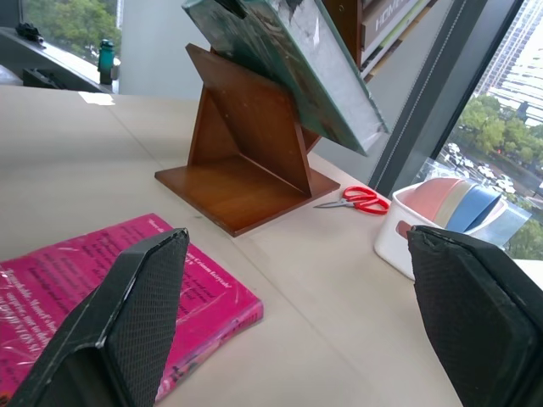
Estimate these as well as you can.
Does the book @ (288, 59) appear closer to the camera than the wooden bookshelf @ (245, 161) in this picture? Answer yes or no. yes
I want to know how far the point at (464, 342) is from the camera. Answer in millimetres. Reply in plain English. 72 mm, roughly.
Checking: how far is the point at (464, 342) from the book @ (288, 59), in millimetres? Reply in plain English. Close to 291 mm.
Let me know the depth of the point at (265, 315). Answer in millimetres. Reply in plain English. Close to 320 mm.
camera to the point at (230, 145) distance pls
Answer in millimetres. Reply in plain English. I'd estimate 574 mm.
Find the depth of the point at (80, 271). Answer in millimetres. Reply in plain English. Around 267 mm.
